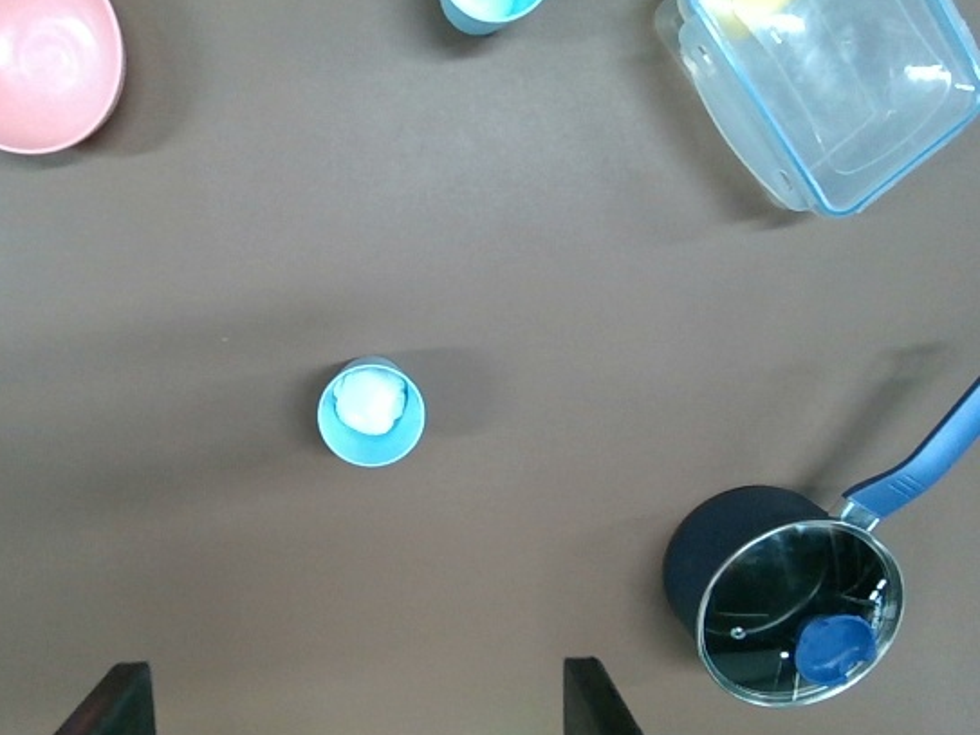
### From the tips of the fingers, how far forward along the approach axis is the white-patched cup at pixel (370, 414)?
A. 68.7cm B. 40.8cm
B

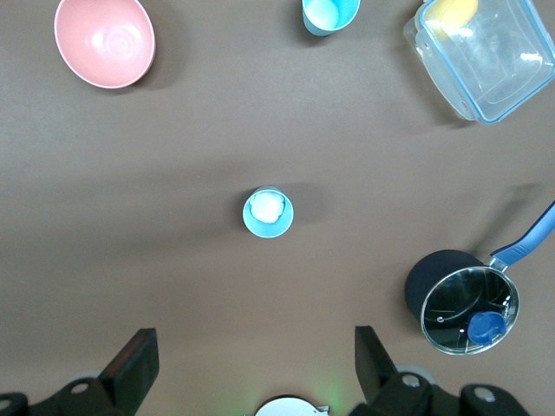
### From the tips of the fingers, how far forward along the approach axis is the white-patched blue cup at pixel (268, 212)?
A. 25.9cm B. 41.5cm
B

